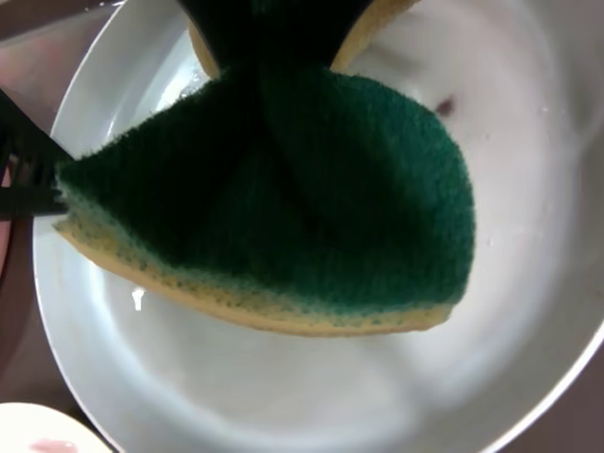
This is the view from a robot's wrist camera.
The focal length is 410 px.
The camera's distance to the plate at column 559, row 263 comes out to 10 centimeters.
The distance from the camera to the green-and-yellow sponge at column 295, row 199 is 8 centimeters.
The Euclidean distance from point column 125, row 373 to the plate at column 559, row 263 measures 13 centimeters.
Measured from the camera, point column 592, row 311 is 9 centimeters away.
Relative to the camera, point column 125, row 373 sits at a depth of 13 centimeters.
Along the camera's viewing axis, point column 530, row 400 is 9 centimeters out.
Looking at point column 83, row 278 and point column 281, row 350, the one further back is point column 83, row 278.
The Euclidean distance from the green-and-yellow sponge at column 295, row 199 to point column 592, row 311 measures 7 centimeters.
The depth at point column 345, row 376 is 11 centimeters.
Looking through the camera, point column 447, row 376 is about 10 centimeters away.
